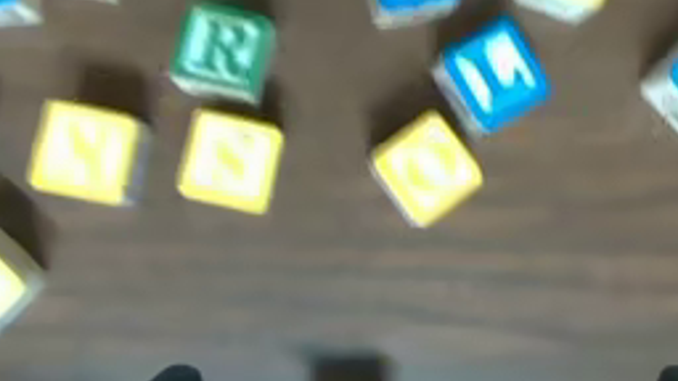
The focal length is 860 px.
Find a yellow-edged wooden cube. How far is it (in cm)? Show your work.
Pixel: (91, 138)
Edge pixels: (34, 142), (140, 163)
Span in the image = √((140 - 34)² + (163 - 142)²) = 108 px
Physical span ≈ 3.6 cm
Depth = focal length · physical span / span in the image = 860 · 3.6 / 108 = 28.7 cm
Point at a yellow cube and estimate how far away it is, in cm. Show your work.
Pixel: (427, 173)
Edge pixels: (400, 134), (453, 206)
Span in the image = √((453 - 400)² + (206 - 134)²) = 89 px
Physical span ≈ 3.2 cm
Depth = focal length · physical span / span in the image = 860 · 3.2 / 89 = 30.9 cm
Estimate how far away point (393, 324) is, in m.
0.330
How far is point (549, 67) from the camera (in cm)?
34.8
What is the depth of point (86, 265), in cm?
31.7
